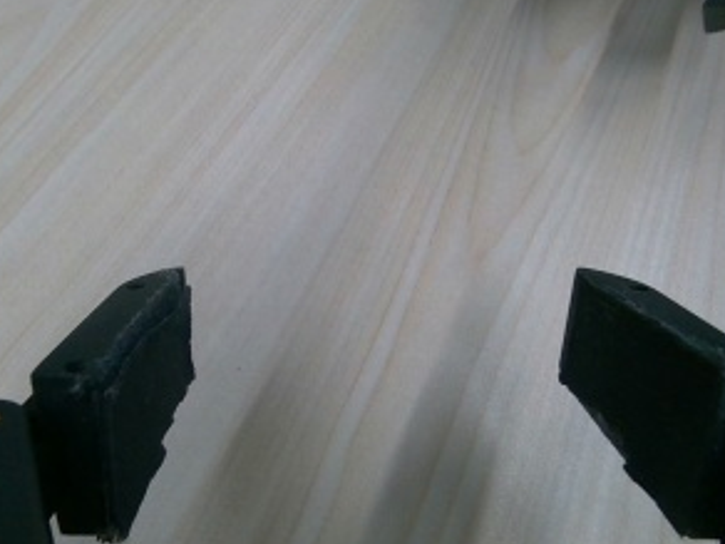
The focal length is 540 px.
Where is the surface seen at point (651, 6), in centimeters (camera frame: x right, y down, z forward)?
(10.4, -9.6, 19.9)

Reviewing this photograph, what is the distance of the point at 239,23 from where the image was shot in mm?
183

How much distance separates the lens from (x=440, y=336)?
0.137 meters

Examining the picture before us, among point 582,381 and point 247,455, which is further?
point 247,455

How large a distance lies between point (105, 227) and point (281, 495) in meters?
0.086

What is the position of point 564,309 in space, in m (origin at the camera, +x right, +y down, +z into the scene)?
(0.052, 0.010, 0.142)

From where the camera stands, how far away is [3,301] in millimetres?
133

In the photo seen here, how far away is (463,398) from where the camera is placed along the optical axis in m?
0.131

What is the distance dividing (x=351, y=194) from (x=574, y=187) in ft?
0.215

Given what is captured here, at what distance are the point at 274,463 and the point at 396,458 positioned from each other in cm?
2.8

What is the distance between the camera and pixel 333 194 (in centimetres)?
15.4

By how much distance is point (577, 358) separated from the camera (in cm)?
9.6

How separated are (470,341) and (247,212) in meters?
0.069

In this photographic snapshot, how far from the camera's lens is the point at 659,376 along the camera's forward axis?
0.078 meters

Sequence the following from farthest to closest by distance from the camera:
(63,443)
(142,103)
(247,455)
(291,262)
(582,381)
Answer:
1. (142,103)
2. (291,262)
3. (247,455)
4. (582,381)
5. (63,443)

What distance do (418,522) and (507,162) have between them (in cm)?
10.3

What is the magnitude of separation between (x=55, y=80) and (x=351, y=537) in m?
0.161

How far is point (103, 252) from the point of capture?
14.1 cm

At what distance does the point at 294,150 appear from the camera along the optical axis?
0.525ft

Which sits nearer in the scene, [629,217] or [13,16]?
[629,217]

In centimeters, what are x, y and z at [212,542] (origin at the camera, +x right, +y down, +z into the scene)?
(-3.2, 5.8, 11.3)

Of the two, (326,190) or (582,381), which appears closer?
(582,381)

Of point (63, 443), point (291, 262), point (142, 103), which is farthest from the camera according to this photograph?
point (142, 103)
